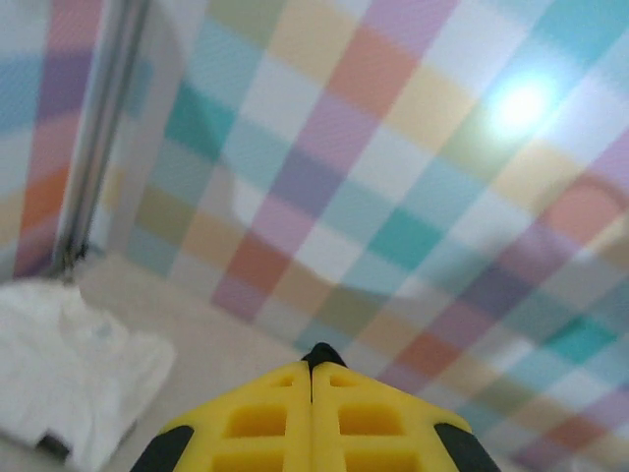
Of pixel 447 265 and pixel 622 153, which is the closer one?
pixel 622 153

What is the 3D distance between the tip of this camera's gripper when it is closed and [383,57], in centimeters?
46.6

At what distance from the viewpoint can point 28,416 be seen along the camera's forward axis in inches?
16.18

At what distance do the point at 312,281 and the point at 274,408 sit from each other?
58.6 cm

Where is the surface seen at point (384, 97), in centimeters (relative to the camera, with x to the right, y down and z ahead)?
(9.7, -17.9, 49.5)

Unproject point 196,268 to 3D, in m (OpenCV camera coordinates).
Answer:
(-0.198, 0.055, 0.676)

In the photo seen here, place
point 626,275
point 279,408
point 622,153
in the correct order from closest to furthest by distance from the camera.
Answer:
point 279,408, point 622,153, point 626,275

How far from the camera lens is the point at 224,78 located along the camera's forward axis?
1.675 feet

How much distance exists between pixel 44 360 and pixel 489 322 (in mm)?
646

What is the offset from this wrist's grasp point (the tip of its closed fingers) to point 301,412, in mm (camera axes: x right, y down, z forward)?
(-2, -5, -26)

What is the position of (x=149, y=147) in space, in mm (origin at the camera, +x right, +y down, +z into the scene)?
(-238, -134, 576)

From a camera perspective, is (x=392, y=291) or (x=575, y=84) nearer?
(x=575, y=84)

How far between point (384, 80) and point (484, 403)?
2.057 ft

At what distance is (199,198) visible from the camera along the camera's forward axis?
0.61 m

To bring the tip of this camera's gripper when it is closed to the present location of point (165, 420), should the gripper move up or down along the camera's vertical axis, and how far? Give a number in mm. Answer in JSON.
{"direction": "down", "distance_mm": 209}

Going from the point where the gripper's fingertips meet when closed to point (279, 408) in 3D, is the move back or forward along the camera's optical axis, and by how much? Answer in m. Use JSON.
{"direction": "back", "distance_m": 0.022}

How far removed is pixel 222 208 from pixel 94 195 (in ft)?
0.69

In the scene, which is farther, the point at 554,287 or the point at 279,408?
the point at 554,287

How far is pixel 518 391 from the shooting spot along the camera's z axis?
0.71 metres

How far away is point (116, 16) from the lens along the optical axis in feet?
1.51

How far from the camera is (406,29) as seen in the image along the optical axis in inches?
17.85

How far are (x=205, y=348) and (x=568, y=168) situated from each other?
1.939ft

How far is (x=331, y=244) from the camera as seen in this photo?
0.61 metres

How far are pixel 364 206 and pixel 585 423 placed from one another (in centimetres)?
61.7

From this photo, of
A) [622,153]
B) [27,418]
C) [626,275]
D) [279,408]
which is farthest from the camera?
[626,275]

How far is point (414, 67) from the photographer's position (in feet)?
1.55

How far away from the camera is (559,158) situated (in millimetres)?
500
